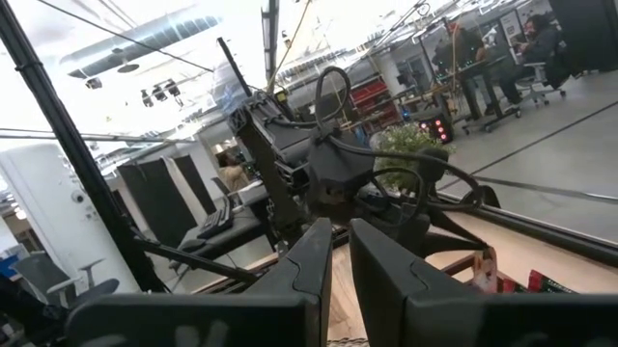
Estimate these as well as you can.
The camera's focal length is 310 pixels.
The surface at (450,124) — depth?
421.4cm

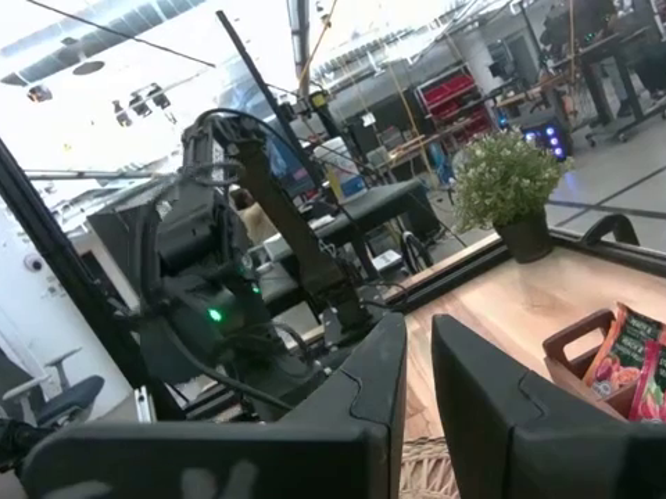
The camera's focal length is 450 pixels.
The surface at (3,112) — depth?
383.6cm

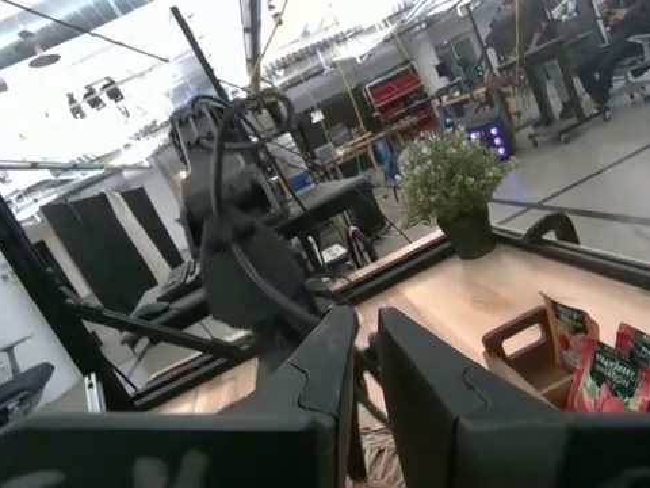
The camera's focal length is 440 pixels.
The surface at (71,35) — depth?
359.3cm

